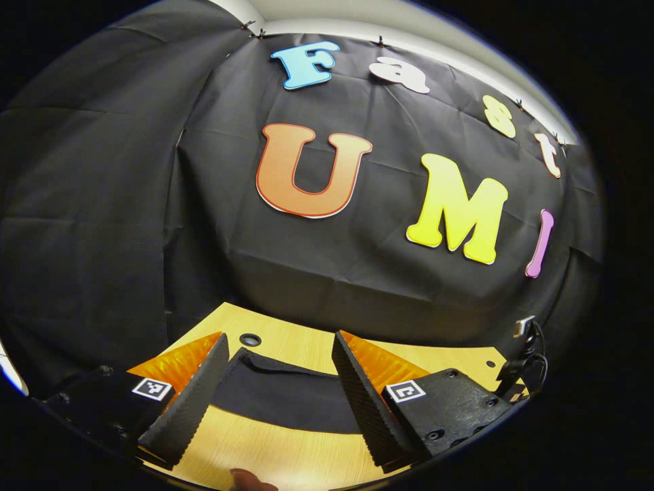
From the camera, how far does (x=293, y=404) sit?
278mm

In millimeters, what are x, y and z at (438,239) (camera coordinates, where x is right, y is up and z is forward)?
(316, 19, 558)

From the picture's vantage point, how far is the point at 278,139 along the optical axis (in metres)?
0.57

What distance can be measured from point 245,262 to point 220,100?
2.110 feet

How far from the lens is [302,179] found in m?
0.58

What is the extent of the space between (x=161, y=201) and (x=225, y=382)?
62.3 cm

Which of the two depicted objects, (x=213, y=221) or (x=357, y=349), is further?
(x=213, y=221)

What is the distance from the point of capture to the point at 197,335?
1.244 ft

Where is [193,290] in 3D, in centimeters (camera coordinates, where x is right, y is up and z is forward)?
(-45.8, -18.0, 64.1)

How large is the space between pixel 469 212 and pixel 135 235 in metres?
1.01

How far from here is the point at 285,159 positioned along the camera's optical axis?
0.58m

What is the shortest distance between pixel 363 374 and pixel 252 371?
351mm

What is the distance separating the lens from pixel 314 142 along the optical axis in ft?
1.88

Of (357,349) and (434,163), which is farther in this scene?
(434,163)

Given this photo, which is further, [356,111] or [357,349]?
[356,111]

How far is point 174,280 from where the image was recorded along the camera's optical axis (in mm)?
610

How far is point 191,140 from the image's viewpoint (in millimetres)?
530
